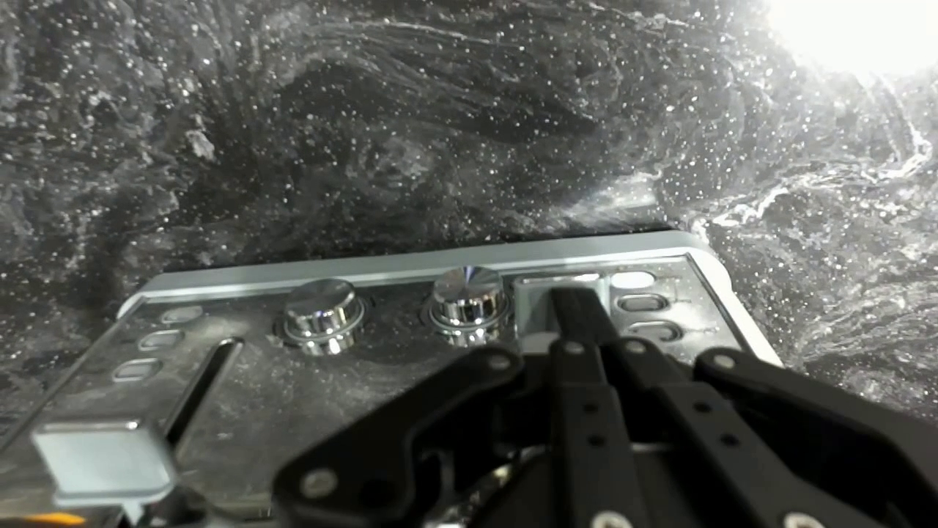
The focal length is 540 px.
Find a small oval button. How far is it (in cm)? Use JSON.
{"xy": [632, 279], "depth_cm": 21.6}
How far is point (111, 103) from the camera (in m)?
0.222
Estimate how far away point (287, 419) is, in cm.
16.8
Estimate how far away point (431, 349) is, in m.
0.188
